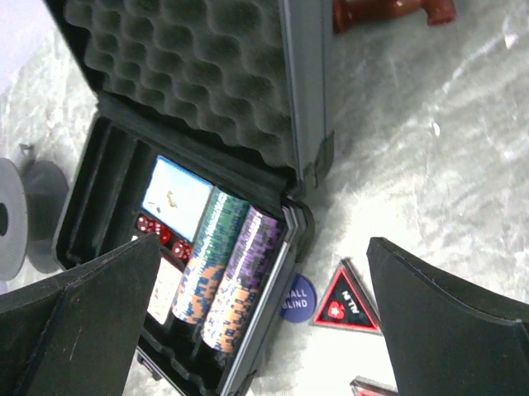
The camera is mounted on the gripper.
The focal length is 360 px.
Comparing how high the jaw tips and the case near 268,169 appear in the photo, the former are lower.
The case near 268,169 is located 16 cm from the end effector's fingertips.
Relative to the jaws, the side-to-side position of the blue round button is 3 cm to the right.
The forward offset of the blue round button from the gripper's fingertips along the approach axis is 6 cm.
